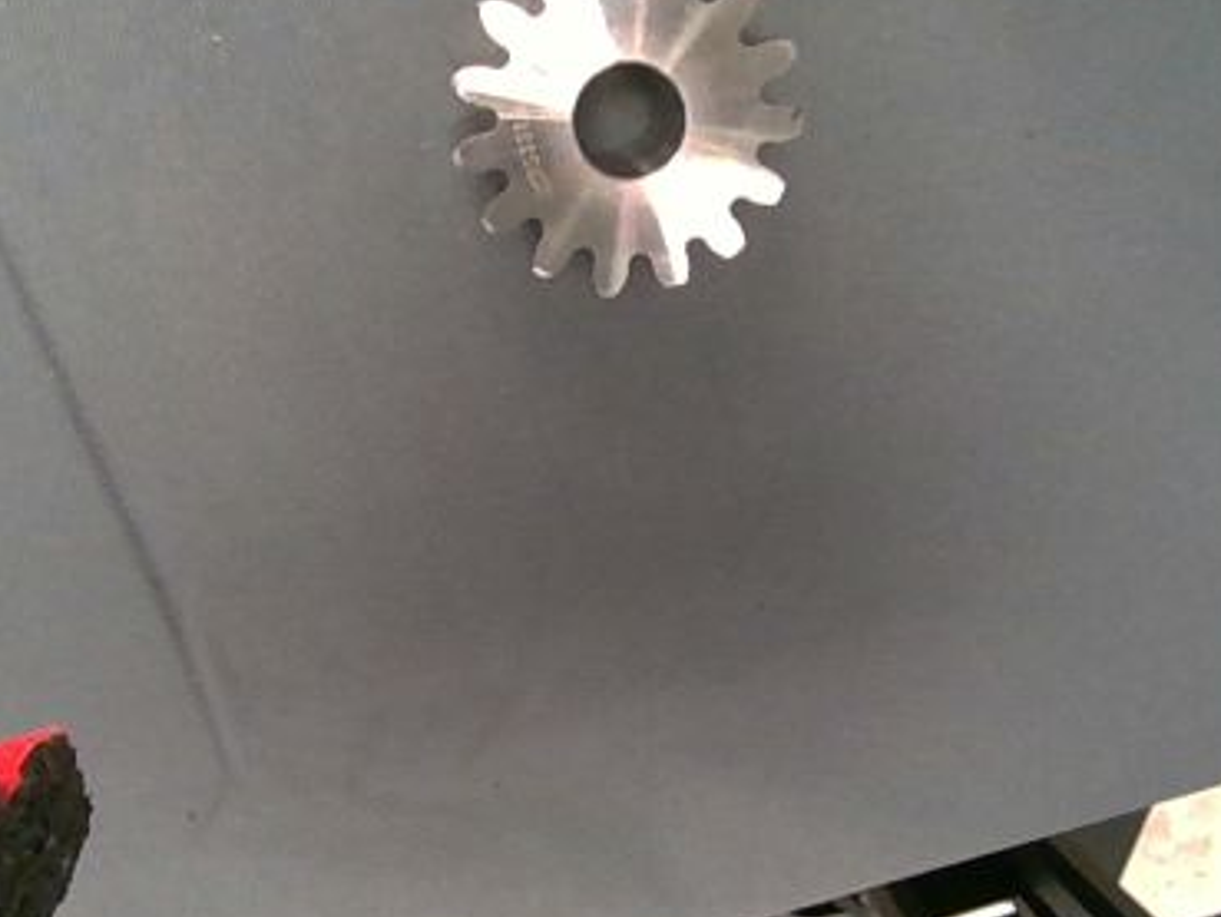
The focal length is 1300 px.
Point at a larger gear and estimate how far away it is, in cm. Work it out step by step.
Position in the image: (627, 110)
Endpoints: (494, 124), (765, 100)
Size in the image = sqrt((765 - 494)**2 + (124 - 100)**2) = 272 px
True size ~ 4.0 cm
Depth = focal length * true size / size in the image = 1300 * 4.0 / 272 = 19.1 cm
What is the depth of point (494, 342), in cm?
23.2
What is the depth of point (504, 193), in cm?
19.2
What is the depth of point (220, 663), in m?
0.250
